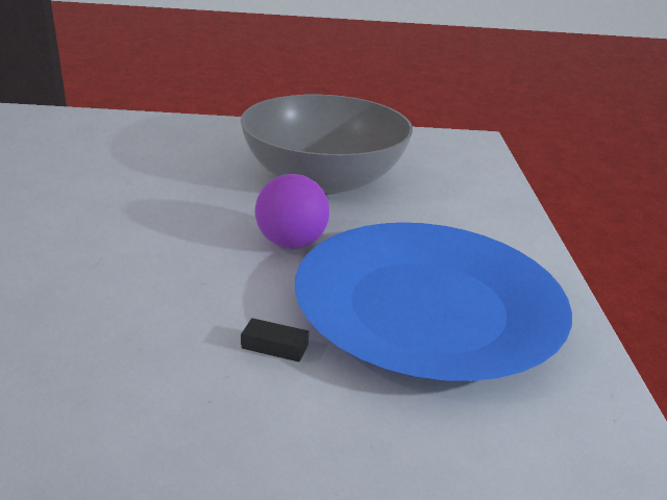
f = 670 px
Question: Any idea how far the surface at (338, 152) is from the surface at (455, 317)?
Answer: 32.0 cm

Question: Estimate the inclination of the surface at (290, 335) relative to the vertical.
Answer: 90 degrees

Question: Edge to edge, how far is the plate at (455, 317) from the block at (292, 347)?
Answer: 0.6 cm

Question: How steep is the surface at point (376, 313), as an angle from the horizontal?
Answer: 0 degrees

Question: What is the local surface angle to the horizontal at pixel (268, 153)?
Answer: 73 degrees

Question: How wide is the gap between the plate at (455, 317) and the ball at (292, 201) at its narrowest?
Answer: 0.8 cm

